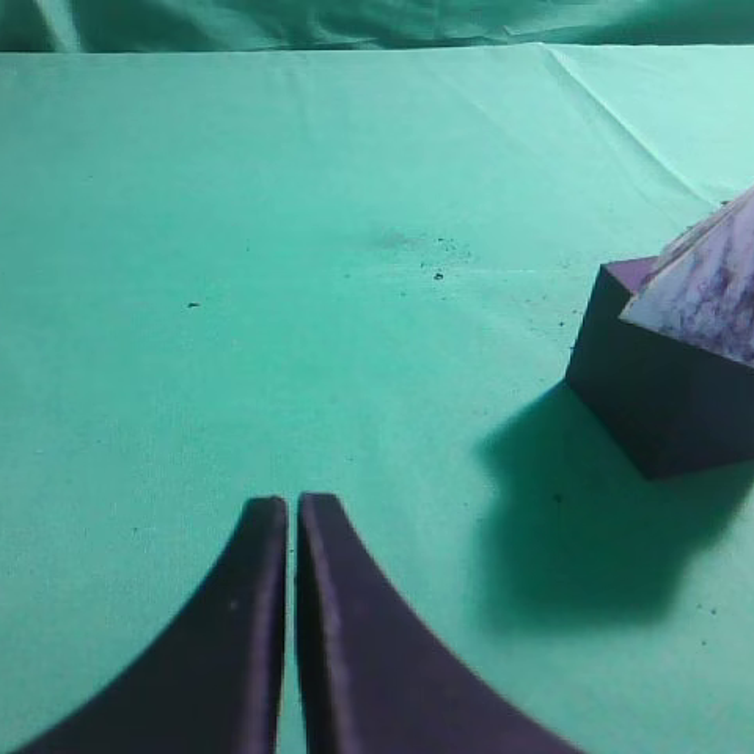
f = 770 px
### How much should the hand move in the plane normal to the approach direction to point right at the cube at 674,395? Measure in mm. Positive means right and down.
[+135, +40]

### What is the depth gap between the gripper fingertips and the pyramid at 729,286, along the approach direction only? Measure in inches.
5.5

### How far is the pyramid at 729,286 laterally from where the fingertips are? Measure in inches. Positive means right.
+5.5

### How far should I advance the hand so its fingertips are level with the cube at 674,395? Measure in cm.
15.0

